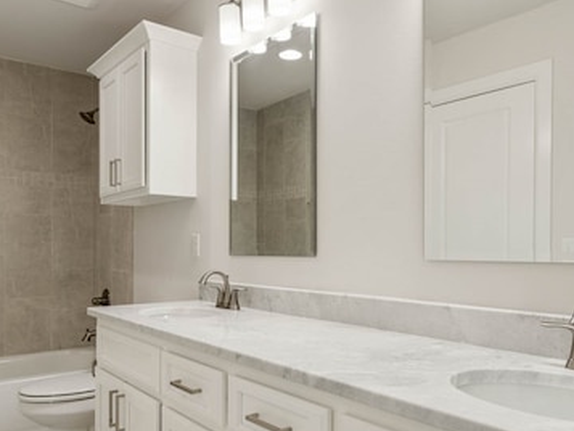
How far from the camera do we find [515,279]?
133cm

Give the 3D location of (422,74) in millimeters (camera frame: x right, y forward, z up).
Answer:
(405, 1583, 419)

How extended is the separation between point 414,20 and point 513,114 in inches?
18.9

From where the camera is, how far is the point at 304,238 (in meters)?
2.00

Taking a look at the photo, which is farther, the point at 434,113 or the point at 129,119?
the point at 129,119

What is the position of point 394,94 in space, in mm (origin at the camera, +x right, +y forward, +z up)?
(341, 1668, 381)

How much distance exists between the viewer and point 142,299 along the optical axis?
3.23m

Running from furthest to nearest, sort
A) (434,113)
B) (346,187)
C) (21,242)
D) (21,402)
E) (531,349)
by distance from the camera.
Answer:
1. (21,242)
2. (21,402)
3. (346,187)
4. (434,113)
5. (531,349)

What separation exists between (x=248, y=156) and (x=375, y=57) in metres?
0.79

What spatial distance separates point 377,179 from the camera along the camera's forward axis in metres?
1.72

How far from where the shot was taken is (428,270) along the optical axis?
1.54 metres

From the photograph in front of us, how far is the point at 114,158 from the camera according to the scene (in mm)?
2787

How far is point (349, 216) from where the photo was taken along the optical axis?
1.82 meters

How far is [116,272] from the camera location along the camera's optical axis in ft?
12.0

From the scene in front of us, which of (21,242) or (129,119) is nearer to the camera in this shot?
(129,119)

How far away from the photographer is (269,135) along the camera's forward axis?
2.22 metres

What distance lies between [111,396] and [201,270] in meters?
0.79

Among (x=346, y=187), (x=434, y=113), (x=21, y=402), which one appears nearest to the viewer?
(x=434, y=113)

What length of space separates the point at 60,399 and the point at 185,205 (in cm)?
112

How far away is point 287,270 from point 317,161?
0.46m

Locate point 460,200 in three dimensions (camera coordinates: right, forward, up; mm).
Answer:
(485, 1458, 41)

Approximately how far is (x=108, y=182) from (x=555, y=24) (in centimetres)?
227

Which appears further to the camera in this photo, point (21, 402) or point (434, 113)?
point (21, 402)
